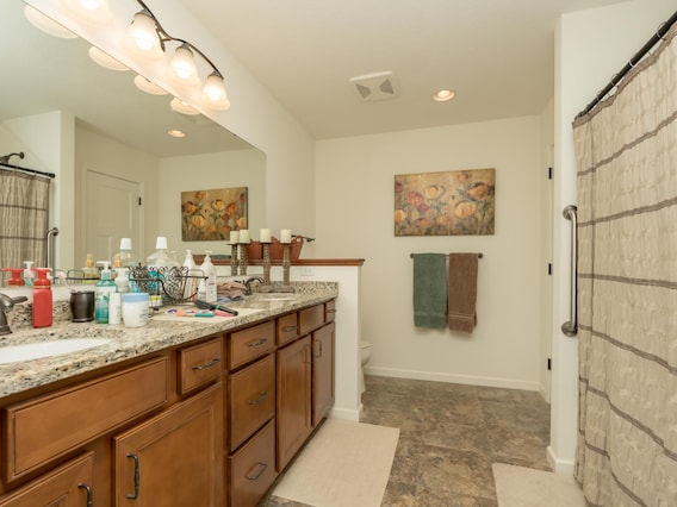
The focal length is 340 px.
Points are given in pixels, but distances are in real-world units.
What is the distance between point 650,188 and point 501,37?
128 cm

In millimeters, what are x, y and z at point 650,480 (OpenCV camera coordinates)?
(1014, 740, 1119)

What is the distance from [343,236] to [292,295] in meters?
1.43

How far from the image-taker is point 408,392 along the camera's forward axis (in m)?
2.82

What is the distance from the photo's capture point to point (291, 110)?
280cm

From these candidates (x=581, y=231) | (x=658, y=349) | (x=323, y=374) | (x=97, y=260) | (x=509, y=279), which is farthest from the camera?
(x=509, y=279)

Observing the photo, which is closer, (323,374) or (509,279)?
(323,374)

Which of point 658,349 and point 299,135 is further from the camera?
point 299,135

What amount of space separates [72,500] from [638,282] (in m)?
1.73

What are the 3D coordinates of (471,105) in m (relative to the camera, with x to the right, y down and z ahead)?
(1.06, -1.18, 2.73)

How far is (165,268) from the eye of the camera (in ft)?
5.15

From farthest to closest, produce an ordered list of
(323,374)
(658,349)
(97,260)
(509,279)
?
(509,279)
(323,374)
(97,260)
(658,349)

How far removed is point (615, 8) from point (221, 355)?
242cm

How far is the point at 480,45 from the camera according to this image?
2.01 metres

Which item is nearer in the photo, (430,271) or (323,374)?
(323,374)

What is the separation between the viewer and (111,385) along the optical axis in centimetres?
77

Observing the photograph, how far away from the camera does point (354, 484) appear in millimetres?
1629

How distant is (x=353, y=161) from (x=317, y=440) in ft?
8.05

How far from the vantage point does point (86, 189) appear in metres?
1.31

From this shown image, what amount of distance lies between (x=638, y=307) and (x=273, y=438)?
1.49m

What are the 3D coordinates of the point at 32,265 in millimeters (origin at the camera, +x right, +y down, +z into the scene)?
(-1017, 42, 1119)

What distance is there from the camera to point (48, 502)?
2.11 ft

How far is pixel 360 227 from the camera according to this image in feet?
11.0
